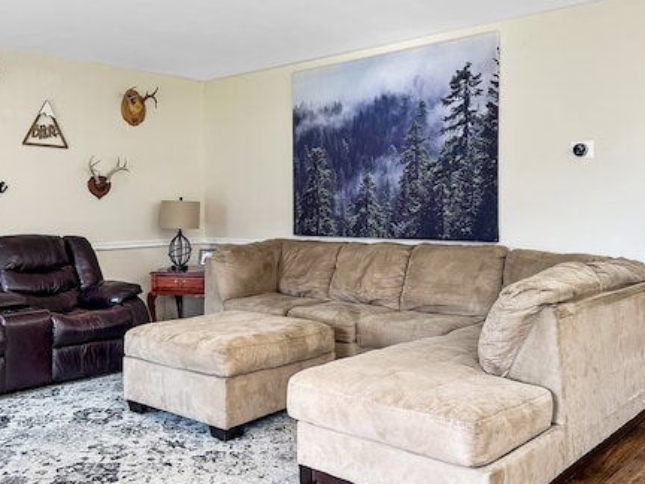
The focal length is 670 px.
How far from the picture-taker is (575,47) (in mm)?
3998

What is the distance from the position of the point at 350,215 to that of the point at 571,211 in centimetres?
173

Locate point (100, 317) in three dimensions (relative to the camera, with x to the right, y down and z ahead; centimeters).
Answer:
(-151, 51, 453)

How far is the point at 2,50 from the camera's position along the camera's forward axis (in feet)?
15.8

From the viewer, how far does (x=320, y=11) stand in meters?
4.03

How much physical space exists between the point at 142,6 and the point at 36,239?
2000 millimetres

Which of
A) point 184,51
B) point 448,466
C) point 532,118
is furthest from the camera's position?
point 184,51

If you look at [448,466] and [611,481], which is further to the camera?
[611,481]

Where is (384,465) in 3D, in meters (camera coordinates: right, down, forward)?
(0.22, 0.79, 2.42)

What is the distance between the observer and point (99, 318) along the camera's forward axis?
4.51 metres

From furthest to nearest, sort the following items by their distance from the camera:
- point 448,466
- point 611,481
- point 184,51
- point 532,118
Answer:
point 184,51, point 532,118, point 611,481, point 448,466

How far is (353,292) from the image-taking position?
4.71 m

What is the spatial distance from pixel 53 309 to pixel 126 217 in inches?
49.9

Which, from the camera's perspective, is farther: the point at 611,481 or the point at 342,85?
the point at 342,85

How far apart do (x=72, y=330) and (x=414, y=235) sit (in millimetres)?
2436

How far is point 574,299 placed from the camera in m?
2.66

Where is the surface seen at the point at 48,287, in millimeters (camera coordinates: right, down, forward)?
(-1965, 324, 4747)

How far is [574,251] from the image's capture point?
408cm

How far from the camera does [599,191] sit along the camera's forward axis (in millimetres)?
3959

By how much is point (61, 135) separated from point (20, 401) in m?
2.23

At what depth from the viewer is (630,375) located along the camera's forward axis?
3.16 metres

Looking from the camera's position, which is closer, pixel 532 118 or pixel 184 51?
pixel 532 118

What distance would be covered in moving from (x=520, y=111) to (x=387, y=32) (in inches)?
41.8
